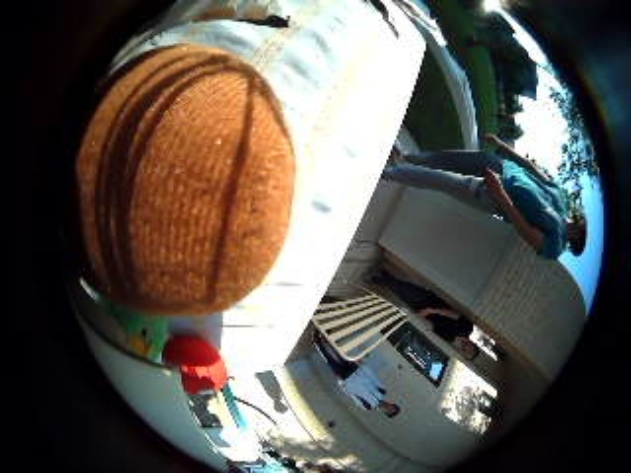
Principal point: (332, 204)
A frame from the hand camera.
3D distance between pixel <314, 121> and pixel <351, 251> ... 55.1 inches
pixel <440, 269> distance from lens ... 42.3 inches
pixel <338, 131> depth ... 4.3 inches
